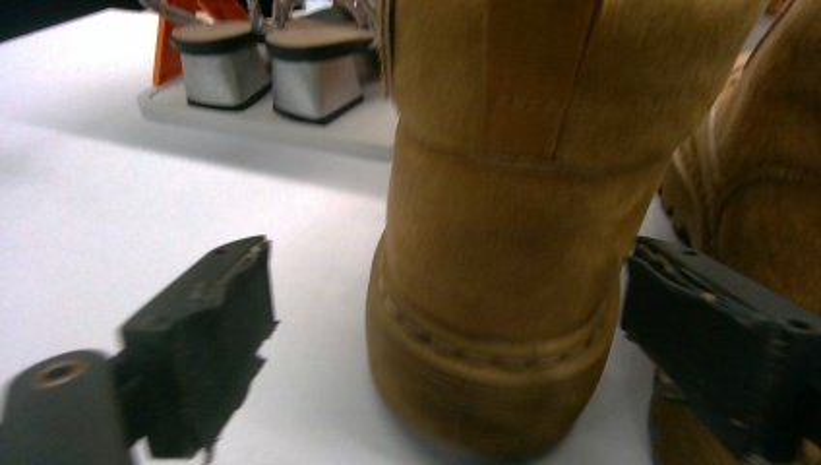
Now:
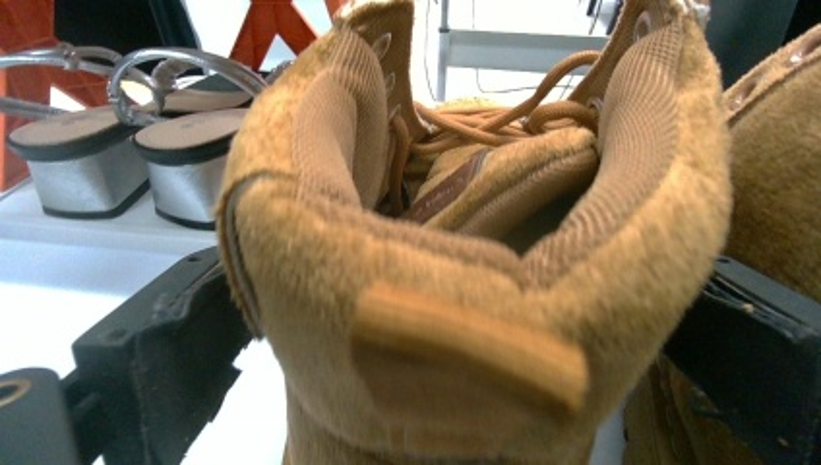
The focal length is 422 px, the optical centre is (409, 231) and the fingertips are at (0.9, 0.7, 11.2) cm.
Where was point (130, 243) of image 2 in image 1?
[252, 131]
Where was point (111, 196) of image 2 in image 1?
[240, 93]
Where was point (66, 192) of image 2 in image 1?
[207, 85]
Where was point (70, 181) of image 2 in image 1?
[211, 75]
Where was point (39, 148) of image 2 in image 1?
[192, 44]
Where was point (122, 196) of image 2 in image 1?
[248, 95]
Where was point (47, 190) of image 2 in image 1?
[192, 83]
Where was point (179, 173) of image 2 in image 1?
[297, 71]
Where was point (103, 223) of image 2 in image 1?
[232, 116]
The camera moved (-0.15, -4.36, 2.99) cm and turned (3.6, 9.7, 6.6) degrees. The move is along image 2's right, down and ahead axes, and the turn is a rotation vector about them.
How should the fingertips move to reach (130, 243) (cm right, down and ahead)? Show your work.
In image 1: (252, 131)
Lens distortion: small
Corrected for the turn = (252, 131) rotated by (-3.6, -9.7, -6.6) degrees = (157, 176)
Disparity in y = 176 − 243 = -67 px
Pixels from centre = 176 − 231 = -55 px
Depth = (focal length × move down − pixels from centre × move ahead) / disparity = (422 × (-4.36) − (-55) × 2.99) / (-67) = (-1839.92 − (-164.45)) / (-67) = -1675.47 / (-67) = 25.0 cm
Right of the camera = (x − centre x) × depth / focal length = (130 − 409) × 25.0 / 422 = -16.5 cm
Down from the camera = (y − centre y) × depth / focal length = (243 − 231) × 25.0 / 422 = 0.7 cm
From the fingertips = (right, down, depth) − fingertips = (-16.5, 0.7, 25.0) − (0.9, 0.7, 11.2) = (-17.4, 0.0, 13.8) cm
Would the fingertips close on that exact spot? no
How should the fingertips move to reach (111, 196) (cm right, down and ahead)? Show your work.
In image 1: (240, 93)
Lens distortion: small
Corrected for the turn = (240, 93) rotated by (-3.6, -9.7, -6.6) degrees = (139, 137)
Disparity in y = 137 − 196 = -59 px
Pixels from centre = 137 − 231 = -94 px
Depth = (focal length × move down − pixels from centre × move ahead) / disparity = (422 × (-4.36) − (-94) × 2.99) / (-59) = (-1839.92 − (-281.06)) / (-59) = -1558.86 / (-59) = 26.4 cm
Right of the camera ≈ -18.9 cm
Down from the camera ≈ -2.2 cm
From the fingertips = (right, down, depth) − fingertips = (-18.9, -2.2, 26.4) − (0.9, 0.7, 11.2) = (-19.8, -2.9, 15.2) cm
Would the fingertips close on that exact spot? no
